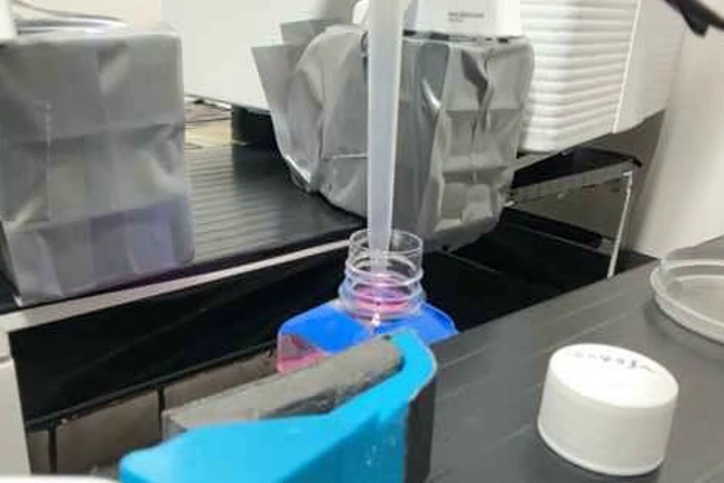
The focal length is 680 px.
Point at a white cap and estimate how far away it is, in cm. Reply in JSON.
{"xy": [608, 402], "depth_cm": 20.8}
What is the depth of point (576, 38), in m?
0.44
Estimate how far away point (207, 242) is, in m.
0.39
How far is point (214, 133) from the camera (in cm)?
69.4
